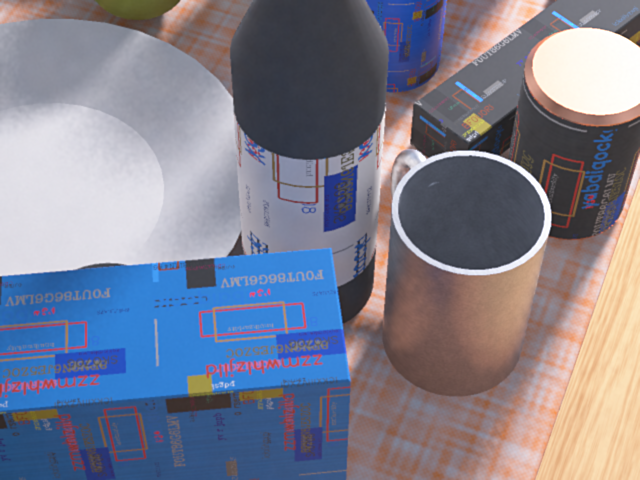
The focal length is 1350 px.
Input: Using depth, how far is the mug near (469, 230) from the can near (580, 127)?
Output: approximately 3.3 in
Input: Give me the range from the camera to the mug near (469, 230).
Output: approximately 29.5 in
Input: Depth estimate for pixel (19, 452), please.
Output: approximately 20.0 in
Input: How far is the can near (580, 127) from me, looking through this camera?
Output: approximately 28.6 in
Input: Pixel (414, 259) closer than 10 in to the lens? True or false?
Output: false
